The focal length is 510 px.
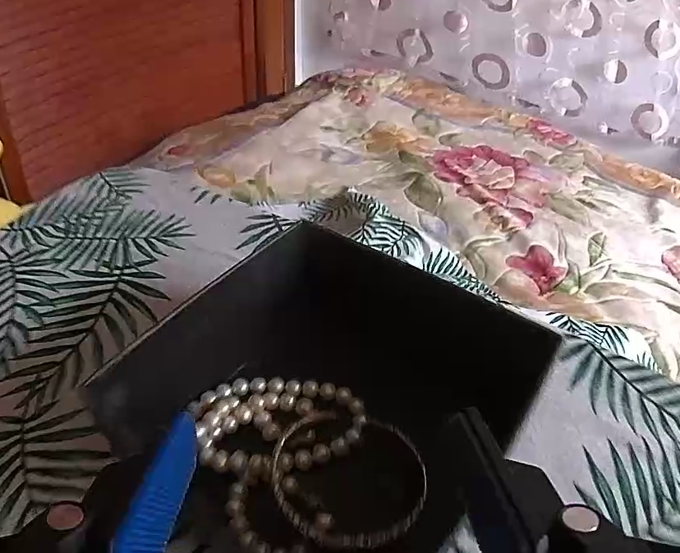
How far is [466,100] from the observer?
1.274 m

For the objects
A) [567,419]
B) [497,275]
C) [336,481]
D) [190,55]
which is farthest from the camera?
[190,55]

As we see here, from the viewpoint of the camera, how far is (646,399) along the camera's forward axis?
222 mm

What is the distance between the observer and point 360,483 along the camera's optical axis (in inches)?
7.35

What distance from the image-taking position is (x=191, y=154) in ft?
2.969

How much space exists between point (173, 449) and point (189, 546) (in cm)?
10.1

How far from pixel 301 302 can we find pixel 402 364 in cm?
5.8

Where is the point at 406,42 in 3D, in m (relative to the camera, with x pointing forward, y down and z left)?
(1.943, -0.977, -0.281)

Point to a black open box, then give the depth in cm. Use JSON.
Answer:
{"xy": [351, 314], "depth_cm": 23.4}

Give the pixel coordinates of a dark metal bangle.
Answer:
(375,495)

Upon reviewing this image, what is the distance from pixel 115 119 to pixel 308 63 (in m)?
1.474

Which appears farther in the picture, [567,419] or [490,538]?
[567,419]

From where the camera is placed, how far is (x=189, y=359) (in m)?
0.199

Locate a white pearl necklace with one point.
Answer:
(260, 404)

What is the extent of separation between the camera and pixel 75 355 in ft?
0.792

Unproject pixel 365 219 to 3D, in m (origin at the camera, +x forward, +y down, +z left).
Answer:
(0.757, -0.085, -0.039)

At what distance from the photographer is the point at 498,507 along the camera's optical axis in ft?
0.259

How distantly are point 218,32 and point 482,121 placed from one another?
0.691 meters

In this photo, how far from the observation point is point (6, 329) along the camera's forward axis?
252mm

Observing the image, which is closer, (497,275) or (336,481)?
(336,481)
